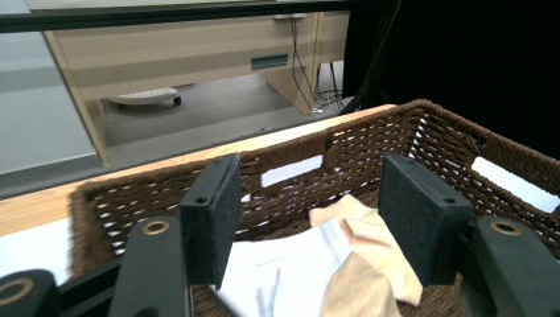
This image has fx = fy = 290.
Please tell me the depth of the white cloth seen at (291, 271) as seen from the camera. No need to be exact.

Around 10in.

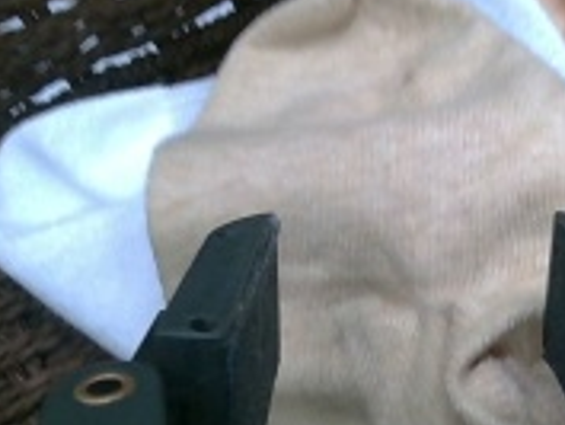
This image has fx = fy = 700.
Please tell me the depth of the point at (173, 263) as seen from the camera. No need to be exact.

Around 5in.

